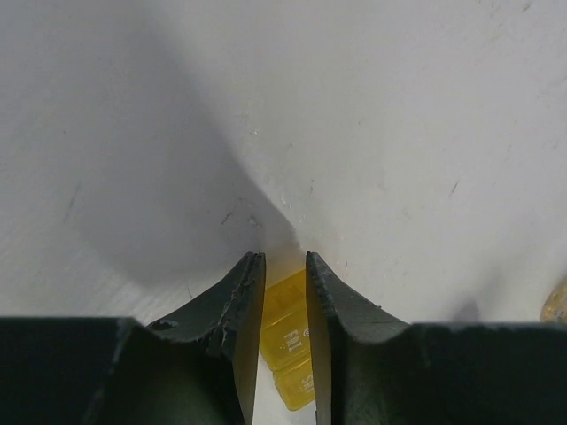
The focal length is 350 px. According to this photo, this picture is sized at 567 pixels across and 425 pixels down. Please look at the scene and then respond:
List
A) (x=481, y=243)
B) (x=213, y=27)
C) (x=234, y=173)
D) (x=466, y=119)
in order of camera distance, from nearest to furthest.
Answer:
1. (x=213, y=27)
2. (x=234, y=173)
3. (x=466, y=119)
4. (x=481, y=243)

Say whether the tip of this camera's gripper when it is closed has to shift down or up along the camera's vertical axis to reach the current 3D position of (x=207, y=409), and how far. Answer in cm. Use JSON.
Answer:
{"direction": "down", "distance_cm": 1.7}

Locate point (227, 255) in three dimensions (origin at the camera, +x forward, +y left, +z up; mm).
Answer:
(147, 24, -17)

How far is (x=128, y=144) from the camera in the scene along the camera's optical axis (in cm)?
11.7

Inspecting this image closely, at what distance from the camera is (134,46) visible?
0.356ft

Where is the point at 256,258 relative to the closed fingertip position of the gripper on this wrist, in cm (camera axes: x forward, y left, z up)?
(-1.9, 1.0, 0.2)

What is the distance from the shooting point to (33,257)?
0.382ft

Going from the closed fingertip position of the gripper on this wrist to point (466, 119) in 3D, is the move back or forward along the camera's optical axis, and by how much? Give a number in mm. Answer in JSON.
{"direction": "forward", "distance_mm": 30}

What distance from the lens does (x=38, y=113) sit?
0.341ft

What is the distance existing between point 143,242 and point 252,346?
0.06 metres

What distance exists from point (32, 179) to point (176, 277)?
6.1 cm

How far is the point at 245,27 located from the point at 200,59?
20 mm

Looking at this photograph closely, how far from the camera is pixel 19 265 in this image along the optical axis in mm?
116

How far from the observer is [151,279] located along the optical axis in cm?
13.7

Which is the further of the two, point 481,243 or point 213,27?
point 481,243

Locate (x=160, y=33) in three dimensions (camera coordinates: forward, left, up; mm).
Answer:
(110, 39, 59)

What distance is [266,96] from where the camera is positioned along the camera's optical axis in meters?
0.13

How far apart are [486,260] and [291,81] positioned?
0.18 metres

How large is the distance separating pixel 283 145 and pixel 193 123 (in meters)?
0.04

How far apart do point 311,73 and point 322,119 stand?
0.062 feet

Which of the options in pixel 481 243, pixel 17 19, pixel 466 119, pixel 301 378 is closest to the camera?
pixel 17 19

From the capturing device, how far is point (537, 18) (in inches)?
6.90

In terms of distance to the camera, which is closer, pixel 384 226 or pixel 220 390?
pixel 220 390

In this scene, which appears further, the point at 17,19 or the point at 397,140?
the point at 397,140

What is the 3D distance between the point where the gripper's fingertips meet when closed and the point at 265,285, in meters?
0.02

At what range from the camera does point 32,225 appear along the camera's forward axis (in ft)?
0.37

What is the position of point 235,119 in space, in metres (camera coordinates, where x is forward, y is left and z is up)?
(0.130, 0.018, 0.036)
